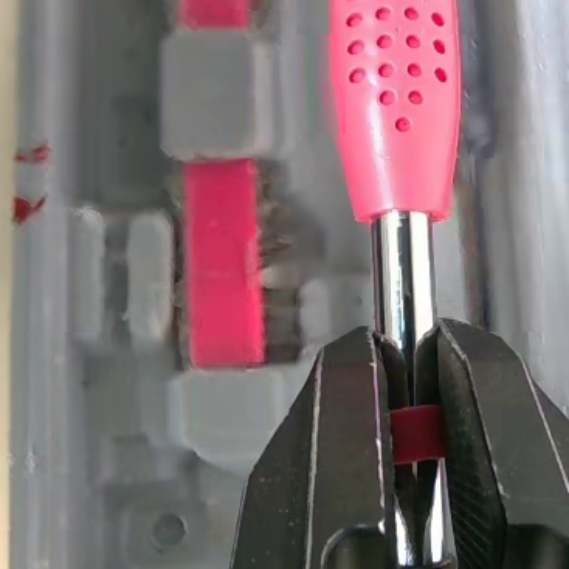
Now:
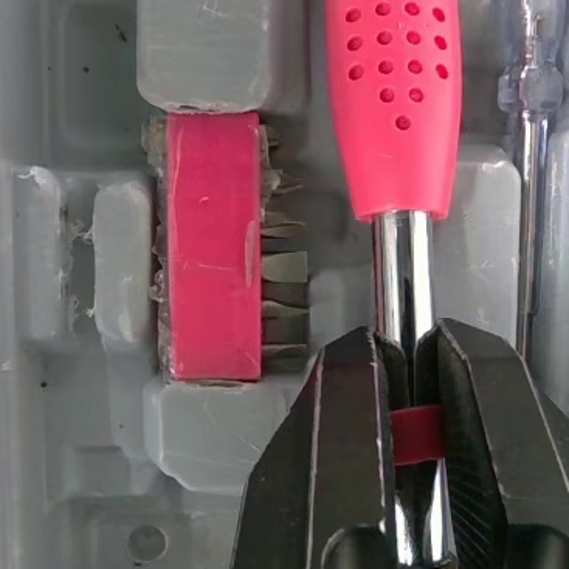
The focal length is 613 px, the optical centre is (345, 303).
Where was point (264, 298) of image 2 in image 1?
[263, 302]
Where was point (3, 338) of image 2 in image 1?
[56, 342]
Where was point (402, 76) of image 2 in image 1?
moved
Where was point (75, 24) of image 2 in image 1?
[113, 106]
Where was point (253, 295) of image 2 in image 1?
[255, 296]
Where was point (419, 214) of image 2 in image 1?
moved
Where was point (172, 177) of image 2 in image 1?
[189, 209]
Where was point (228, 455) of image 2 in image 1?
[239, 428]
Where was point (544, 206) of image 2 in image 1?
[480, 216]
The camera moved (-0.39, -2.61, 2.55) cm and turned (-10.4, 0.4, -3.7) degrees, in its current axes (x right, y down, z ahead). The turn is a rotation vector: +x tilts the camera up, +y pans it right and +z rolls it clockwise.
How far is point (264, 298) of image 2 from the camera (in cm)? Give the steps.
Same point in image 1: (263, 302)
Lens distortion: small
With the camera's turn undone = (263, 302) rotated by (10.4, -0.4, 3.7) degrees = (261, 184)
Disparity in y = 184 − 298 = -114 px
Pixels from centre = 184 − 303 = -119 px
Depth = (focal length × move down − pixels from centre × move ahead) / disparity = (613 × (-2.61) − (-119) × 2.55) / (-114) = (-1599.93 − (-303.45)) / (-114) = -1296.48 / (-114) = 11.4 cm
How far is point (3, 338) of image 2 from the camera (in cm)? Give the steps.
Same point in image 1: (56, 342)
Lens distortion: small
With the camera's turn undone = (56, 342) rotated by (10.4, -0.4, 3.7) degrees = (50, 211)
Disparity in y = 211 − 338 = -127 px
Pixels from centre = 211 − 303 = -92 px
Depth = (focal length × move down − pixels from centre × move ahead) / disparity = (613 × (-2.61) − (-92) × 2.55) / (-127) = (-1599.93 − (-234.6)) / (-127) = -1365.33 / (-127) = 10.8 cm
